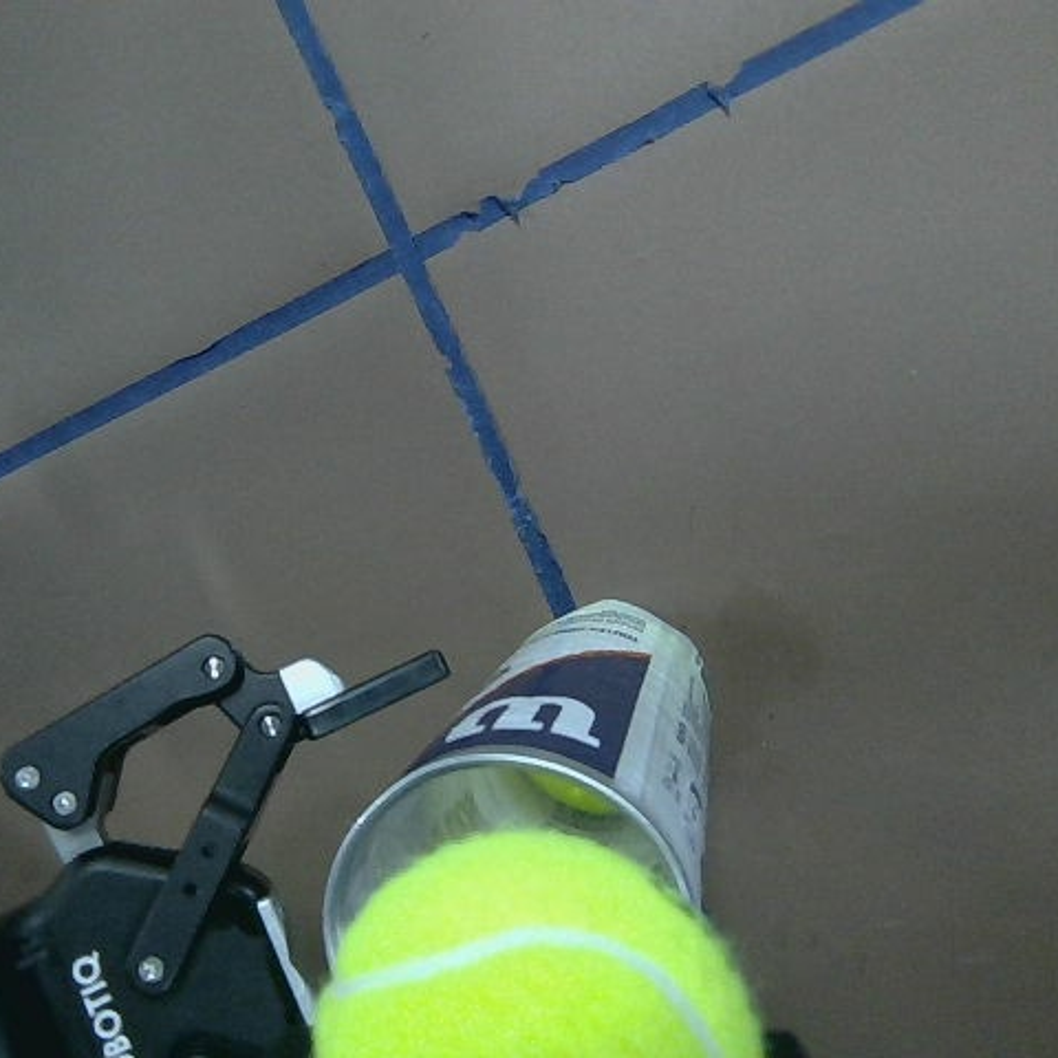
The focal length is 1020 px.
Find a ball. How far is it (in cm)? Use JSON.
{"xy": [519, 942], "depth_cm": 12.9}
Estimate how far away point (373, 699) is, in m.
0.251
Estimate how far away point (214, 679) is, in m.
0.240
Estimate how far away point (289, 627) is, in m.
0.437
